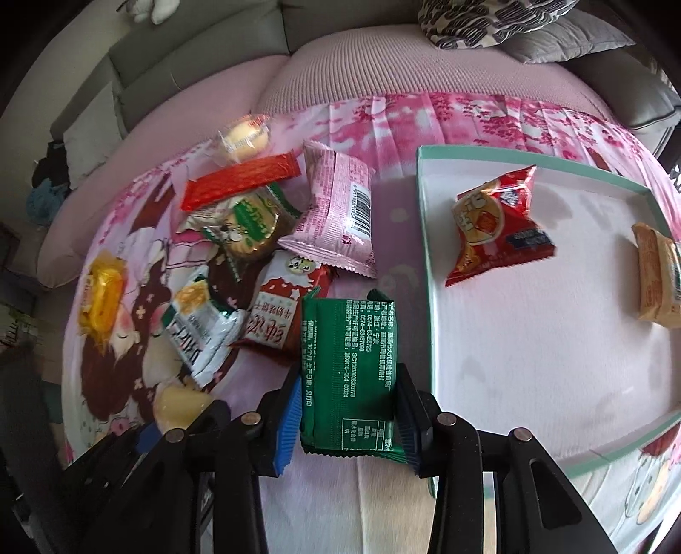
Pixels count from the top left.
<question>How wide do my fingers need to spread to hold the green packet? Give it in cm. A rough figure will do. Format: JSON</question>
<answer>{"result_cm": 4}</answer>
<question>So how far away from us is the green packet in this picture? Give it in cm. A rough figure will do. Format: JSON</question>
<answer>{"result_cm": 10}</answer>
